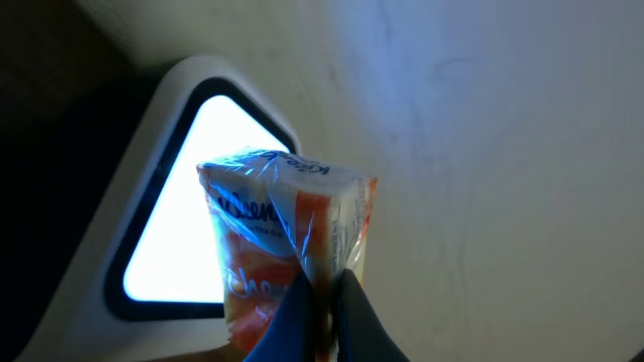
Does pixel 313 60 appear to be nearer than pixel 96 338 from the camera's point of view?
No

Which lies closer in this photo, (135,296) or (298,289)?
(298,289)

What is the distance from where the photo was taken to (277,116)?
0.160 meters

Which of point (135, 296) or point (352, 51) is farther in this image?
point (352, 51)

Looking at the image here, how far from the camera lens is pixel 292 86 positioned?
0.569 feet

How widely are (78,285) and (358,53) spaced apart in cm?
13.9

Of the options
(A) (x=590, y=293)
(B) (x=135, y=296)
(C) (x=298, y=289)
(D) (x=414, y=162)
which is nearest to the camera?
(C) (x=298, y=289)

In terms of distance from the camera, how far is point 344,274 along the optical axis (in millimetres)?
88

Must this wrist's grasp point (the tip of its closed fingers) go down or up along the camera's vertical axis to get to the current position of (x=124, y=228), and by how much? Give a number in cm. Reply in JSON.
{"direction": "up", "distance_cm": 2.1}

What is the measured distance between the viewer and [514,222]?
0.797 feet

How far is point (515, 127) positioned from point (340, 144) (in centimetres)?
9.7

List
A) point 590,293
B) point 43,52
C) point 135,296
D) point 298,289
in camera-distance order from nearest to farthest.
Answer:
point 298,289 < point 135,296 < point 43,52 < point 590,293

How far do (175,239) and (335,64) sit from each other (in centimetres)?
10.8

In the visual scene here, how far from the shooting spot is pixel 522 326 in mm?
404

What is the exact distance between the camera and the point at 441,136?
18.7 cm

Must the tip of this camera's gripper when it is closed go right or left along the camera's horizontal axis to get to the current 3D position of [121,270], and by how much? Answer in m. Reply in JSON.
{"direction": "left", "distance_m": 0.058}

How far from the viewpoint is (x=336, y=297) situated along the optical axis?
0.265ft

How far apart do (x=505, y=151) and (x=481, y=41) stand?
0.074 metres

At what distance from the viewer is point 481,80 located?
15.7 centimetres

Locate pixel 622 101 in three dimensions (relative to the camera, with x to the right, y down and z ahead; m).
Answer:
(0.147, -0.038, 0.157)

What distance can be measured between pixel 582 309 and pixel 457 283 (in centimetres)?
14.7

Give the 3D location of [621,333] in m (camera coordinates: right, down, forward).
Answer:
(0.361, 0.184, 0.388)

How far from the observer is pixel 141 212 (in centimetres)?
9.6

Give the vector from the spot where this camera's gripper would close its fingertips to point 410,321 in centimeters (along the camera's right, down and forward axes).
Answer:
(12.0, 15.2, 33.5)

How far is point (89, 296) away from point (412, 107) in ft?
0.520

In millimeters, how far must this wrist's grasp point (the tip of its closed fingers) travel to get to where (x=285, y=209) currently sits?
31

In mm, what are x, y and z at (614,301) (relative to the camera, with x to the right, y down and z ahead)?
(298, 123, 327)
